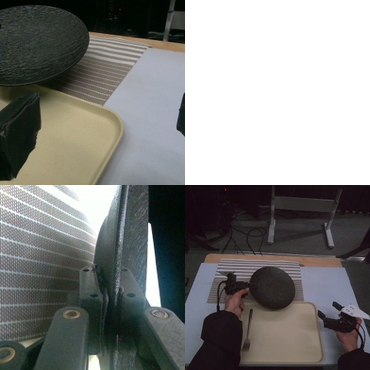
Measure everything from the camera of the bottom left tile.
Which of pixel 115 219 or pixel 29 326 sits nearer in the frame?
pixel 115 219

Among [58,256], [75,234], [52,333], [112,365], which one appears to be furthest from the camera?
[75,234]

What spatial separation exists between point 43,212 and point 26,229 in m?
0.03

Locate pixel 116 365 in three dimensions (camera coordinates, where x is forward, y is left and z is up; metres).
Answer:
(0.086, -0.010, -0.037)

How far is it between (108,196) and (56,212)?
16.1cm

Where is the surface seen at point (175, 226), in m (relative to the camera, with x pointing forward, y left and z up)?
(1.223, -0.490, 0.303)

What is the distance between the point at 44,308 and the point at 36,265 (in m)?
0.04

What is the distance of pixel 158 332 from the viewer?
0.06m

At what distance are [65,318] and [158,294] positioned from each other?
1.624 ft

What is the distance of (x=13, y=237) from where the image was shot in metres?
0.16

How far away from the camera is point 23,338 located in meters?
0.16

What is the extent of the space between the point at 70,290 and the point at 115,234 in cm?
13.4

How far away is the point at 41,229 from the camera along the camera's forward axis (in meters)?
0.19

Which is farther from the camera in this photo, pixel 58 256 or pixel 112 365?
pixel 58 256

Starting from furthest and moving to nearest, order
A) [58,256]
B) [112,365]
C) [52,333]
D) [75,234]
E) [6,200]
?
1. [75,234]
2. [58,256]
3. [6,200]
4. [112,365]
5. [52,333]

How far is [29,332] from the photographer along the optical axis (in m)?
0.16

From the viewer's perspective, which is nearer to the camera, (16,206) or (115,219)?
(115,219)

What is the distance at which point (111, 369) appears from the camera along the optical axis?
0.276 ft

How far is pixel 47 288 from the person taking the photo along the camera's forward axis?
0.19 meters

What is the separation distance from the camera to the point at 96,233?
288 mm

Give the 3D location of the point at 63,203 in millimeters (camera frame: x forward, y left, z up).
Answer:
(228, 33, 83)

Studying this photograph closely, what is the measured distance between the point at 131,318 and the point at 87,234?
198 millimetres

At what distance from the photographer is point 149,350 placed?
0.228 feet
